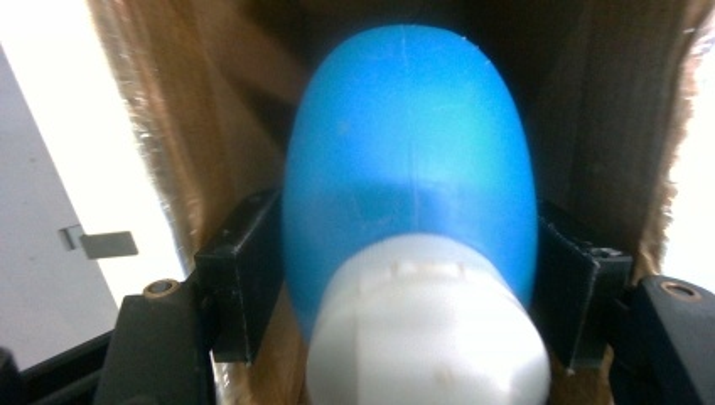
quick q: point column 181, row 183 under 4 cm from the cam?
no
